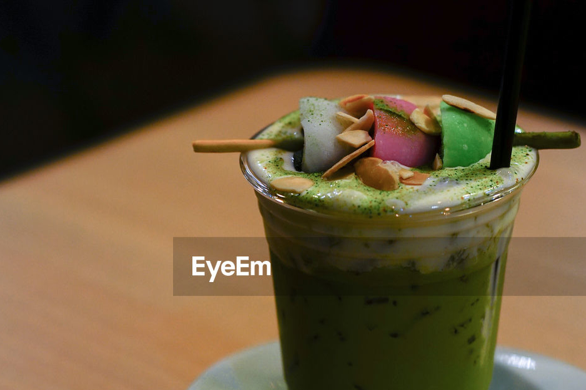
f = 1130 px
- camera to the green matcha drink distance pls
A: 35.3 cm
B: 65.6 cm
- A
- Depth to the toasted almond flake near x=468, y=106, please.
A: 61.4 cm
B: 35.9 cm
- B
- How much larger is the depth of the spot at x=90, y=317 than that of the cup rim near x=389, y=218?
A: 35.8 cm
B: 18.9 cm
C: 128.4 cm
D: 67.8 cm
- B
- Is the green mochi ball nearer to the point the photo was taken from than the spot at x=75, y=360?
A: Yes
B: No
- A
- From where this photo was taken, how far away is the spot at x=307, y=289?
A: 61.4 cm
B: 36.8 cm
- B
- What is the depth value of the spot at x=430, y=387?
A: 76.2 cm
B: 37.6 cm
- B
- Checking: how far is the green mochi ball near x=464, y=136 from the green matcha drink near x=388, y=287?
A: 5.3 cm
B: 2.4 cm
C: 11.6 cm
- A
